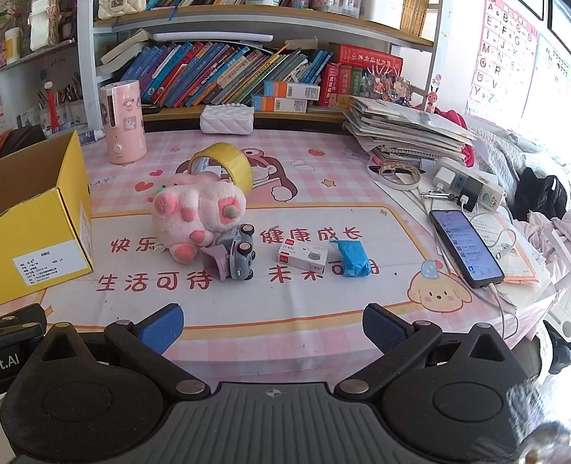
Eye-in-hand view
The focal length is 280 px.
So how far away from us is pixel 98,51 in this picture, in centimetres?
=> 49.6 centimetres
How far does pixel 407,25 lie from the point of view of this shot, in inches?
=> 22.3 inches
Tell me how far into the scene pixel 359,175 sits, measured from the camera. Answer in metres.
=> 0.520 metres
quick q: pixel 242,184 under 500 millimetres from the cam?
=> yes
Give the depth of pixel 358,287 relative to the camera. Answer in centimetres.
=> 29.9 centimetres
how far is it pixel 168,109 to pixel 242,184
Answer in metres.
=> 0.491 metres
